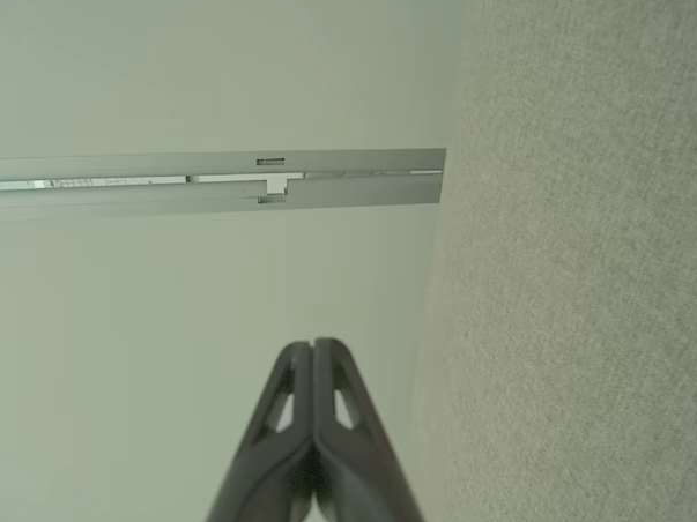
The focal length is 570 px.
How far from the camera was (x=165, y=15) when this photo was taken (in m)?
0.625

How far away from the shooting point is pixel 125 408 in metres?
0.861

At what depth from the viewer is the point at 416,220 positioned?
2.591ft

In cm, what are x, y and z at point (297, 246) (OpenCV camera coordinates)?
(-6.8, -1.8, 77.8)

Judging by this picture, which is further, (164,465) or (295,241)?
(164,465)

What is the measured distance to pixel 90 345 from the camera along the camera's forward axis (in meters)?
0.798

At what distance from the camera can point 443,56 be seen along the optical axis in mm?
705

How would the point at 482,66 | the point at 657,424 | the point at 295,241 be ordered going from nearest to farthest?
the point at 657,424
the point at 482,66
the point at 295,241

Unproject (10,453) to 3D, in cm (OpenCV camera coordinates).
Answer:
(-55.3, 31.6, 86.8)

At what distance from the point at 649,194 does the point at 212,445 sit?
0.868 metres

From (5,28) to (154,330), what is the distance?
16.37 inches

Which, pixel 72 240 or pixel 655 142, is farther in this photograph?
pixel 72 240

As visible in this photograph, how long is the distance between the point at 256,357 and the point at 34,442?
40.0 centimetres

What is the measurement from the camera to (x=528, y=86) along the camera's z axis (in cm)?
27.9

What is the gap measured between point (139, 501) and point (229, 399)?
29.8 cm

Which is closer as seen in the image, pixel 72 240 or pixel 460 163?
pixel 460 163

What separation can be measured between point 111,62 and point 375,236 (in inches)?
15.25

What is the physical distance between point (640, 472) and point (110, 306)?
71.8 centimetres

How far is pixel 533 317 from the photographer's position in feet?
0.877

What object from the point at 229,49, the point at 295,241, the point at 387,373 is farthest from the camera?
the point at 387,373

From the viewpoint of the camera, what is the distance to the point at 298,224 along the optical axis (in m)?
0.763

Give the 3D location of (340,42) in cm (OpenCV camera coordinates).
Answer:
(-0.9, -24.7, 67.6)

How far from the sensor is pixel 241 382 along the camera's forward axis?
87.4 centimetres
